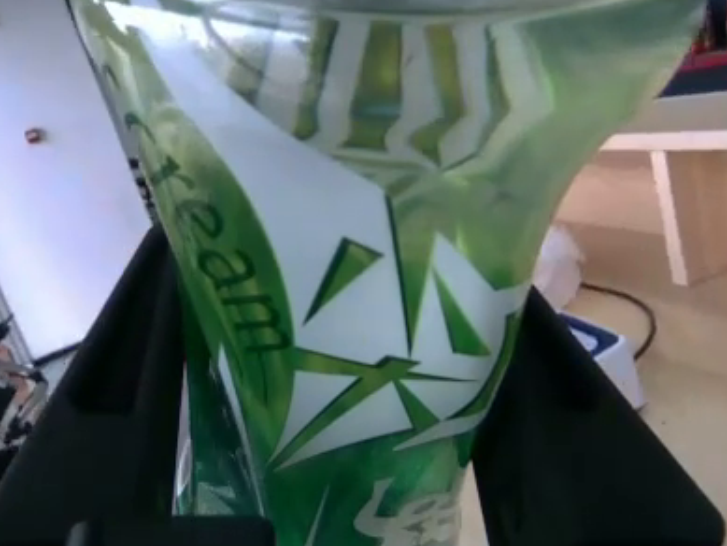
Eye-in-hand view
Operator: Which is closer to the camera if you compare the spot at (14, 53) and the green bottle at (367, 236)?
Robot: The green bottle at (367, 236).
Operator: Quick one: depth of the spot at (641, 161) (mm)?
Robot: 864 mm.
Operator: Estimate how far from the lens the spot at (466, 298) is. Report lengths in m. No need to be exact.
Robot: 0.08 m.
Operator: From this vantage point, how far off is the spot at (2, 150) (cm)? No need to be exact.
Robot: 354 cm.
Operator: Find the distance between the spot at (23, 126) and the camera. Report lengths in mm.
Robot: 3538 mm.
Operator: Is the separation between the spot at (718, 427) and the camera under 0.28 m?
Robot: No.
